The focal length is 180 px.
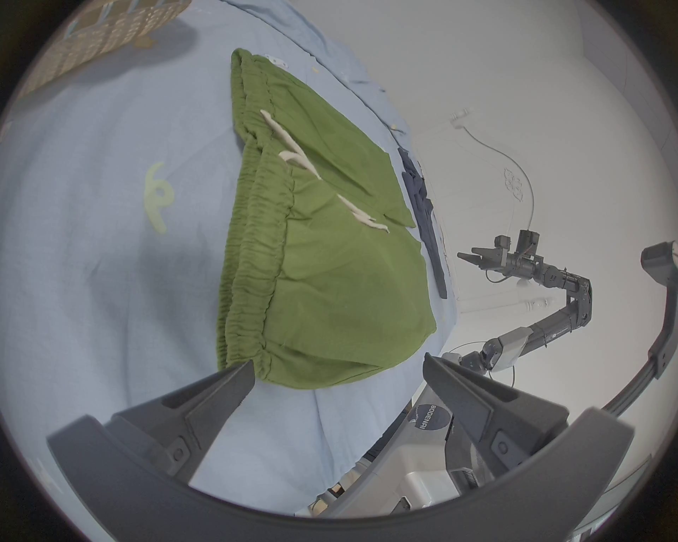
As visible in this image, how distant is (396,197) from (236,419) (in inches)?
17.39

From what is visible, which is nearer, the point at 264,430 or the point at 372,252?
the point at 264,430

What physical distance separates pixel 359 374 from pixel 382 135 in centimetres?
75.2

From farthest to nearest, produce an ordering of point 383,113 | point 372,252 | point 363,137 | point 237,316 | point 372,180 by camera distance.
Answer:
point 383,113 > point 363,137 > point 372,180 > point 372,252 > point 237,316

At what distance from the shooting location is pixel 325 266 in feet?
0.464

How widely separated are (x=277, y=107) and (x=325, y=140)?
0.249ft

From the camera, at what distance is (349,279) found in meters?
0.165

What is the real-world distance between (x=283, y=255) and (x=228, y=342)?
0.065 meters

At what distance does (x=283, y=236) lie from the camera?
0.122 metres

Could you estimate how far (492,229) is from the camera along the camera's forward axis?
852mm

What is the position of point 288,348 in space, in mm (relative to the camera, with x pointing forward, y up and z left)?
(121, -54, 35)

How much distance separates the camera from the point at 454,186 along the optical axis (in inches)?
39.57

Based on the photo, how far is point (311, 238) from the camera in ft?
0.443

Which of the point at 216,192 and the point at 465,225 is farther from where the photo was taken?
the point at 465,225

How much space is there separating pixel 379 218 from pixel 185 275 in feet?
0.942

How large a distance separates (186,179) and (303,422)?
0.688ft

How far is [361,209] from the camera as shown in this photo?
25.7 cm

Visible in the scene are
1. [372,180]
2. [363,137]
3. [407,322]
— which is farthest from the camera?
[363,137]

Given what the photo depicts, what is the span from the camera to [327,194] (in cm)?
15.6

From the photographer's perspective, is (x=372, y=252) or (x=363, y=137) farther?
(x=363, y=137)

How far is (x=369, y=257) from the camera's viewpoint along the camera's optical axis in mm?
179

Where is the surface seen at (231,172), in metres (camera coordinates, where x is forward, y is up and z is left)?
(0.129, 0.084, 0.090)

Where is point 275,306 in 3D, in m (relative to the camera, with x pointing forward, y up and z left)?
(0.115, -0.023, 0.042)
